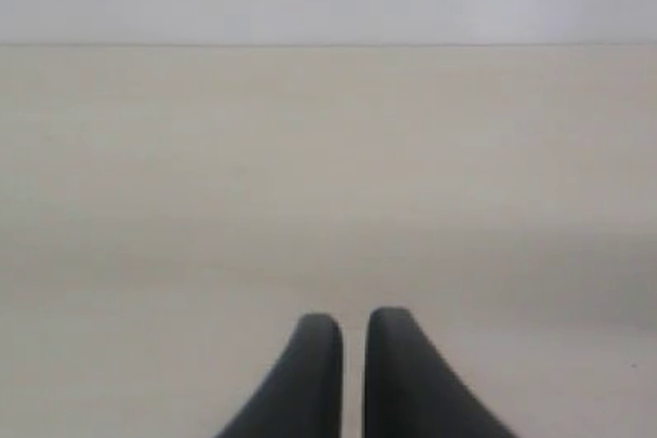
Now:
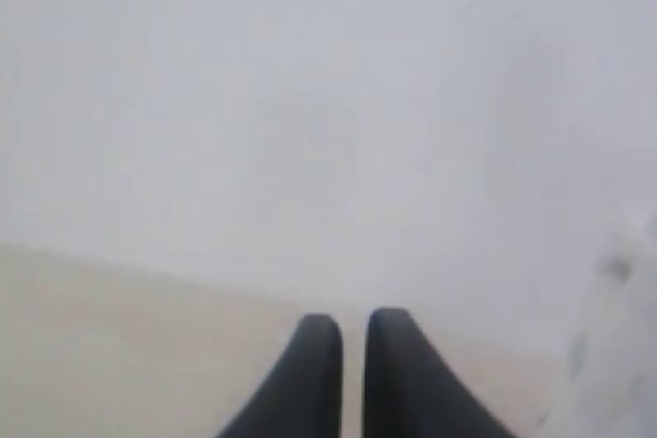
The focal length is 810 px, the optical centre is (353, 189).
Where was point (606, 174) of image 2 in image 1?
out of view
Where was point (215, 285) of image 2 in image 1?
[349, 33]
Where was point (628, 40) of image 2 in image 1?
out of view
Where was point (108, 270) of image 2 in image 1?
[236, 41]
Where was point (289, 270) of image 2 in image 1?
out of view
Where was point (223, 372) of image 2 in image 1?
[377, 113]
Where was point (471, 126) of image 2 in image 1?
out of view
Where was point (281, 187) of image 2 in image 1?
out of view
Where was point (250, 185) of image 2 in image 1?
out of view
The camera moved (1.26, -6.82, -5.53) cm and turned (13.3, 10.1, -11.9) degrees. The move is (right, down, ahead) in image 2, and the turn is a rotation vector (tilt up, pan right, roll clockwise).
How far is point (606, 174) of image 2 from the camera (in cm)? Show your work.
In image 1: out of view, so can't triangulate
Estimated depth ≈ 68.9 cm
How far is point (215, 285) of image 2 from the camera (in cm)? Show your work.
In image 1: (349, 33)
Lens distortion: small
With the camera's turn undone = (349, 33) rotated by (-13.3, -10.1, 11.9) degrees = (219, 209)
Disparity in y = 209 − 285 = -76 px
Pixels from centre = 209 − 189 = 20 px
Depth = (focal length × move down − pixels from centre × move ahead) ÷ disparity = (810 × (-6.82) − 20 × (-5.53)) ÷ (-76) = (-5524.2 − (-110.6)) ÷ (-76) = -5413.6 ÷ (-76) = 71.2 cm
